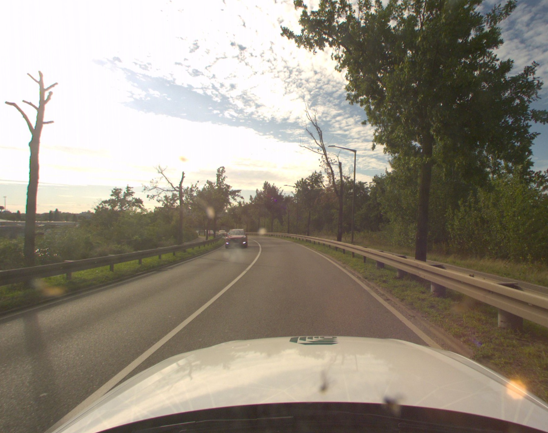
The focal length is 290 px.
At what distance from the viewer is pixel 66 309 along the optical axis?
654 centimetres

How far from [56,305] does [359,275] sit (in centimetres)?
761

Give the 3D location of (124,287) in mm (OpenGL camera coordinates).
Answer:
(-4186, -2027, -8802)

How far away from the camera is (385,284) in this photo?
6.67 metres

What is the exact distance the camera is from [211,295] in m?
7.07

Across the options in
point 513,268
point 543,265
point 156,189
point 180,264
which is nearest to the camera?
point 513,268

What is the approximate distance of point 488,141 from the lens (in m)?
6.04

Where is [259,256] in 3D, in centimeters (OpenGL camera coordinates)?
(-79, -238, -1758)

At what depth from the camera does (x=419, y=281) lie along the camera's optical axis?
7.03 m

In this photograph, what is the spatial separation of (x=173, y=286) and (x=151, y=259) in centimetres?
662

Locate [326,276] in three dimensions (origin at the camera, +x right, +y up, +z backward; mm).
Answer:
(1692, -1911, -9022)

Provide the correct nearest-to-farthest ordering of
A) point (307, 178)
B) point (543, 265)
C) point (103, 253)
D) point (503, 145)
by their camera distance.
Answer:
point (503, 145)
point (543, 265)
point (103, 253)
point (307, 178)

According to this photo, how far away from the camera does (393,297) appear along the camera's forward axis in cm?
569

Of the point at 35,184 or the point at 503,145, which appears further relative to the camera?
the point at 35,184

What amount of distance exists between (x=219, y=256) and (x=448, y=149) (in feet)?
46.9

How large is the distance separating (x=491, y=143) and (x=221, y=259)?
13.7m

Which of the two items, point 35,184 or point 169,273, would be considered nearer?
point 35,184

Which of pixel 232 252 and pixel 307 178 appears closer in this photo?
pixel 232 252

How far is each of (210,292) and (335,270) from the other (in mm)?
4752

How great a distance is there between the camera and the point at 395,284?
6.66 meters

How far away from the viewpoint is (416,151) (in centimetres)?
821

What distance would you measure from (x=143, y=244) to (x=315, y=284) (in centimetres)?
1813

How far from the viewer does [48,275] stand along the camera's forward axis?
7815 millimetres
